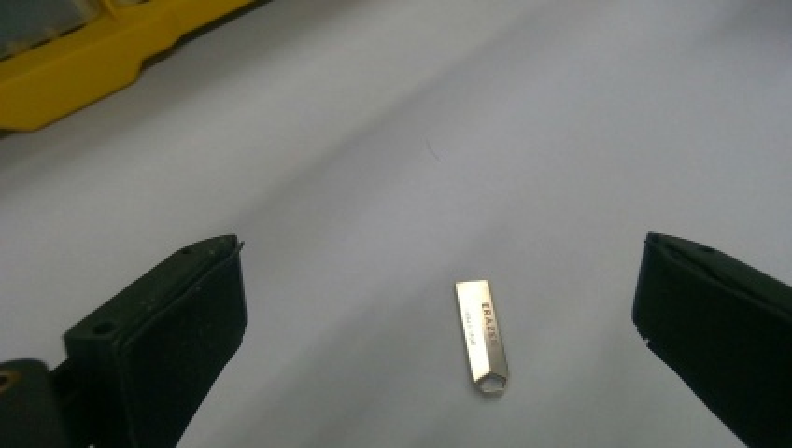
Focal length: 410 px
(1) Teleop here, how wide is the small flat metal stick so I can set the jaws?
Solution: My estimate is 12 mm.
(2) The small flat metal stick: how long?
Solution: Looks like 38 mm.
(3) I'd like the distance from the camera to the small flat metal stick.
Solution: About 136 mm from the camera.
